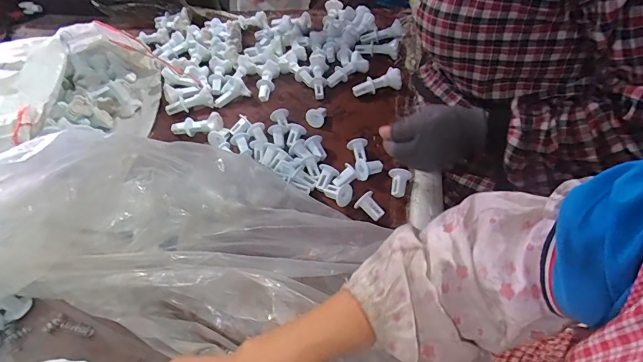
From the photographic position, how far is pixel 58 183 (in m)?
0.417

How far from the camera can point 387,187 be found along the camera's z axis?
22.20 inches

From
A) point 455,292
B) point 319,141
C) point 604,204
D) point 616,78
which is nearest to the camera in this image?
point 604,204

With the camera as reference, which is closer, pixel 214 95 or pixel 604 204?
pixel 604 204

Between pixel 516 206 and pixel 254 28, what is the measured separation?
28.38 inches

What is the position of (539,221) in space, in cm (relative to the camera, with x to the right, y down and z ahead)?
(17.5, 3.2, 30.9)

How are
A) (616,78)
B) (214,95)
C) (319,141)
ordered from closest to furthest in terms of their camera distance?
(616,78)
(319,141)
(214,95)

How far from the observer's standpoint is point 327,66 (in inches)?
28.69

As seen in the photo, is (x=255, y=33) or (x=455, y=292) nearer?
(x=455, y=292)

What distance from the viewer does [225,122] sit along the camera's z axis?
2.219ft

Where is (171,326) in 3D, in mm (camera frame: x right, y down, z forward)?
(-171, 166, 437)

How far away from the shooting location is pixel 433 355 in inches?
13.99

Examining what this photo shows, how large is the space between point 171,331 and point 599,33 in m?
0.545

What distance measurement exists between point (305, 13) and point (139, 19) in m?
0.407

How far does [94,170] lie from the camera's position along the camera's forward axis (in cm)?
44.2

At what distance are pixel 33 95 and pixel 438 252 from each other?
1.750ft

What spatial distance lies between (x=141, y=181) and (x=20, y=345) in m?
0.239

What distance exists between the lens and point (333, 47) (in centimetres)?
74.7

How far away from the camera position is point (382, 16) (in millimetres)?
834

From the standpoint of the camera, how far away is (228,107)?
71.0 centimetres

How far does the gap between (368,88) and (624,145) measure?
380 mm

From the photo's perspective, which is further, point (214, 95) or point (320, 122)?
point (214, 95)

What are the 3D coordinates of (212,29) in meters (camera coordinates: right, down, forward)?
(-0.235, -0.327, 0.831)
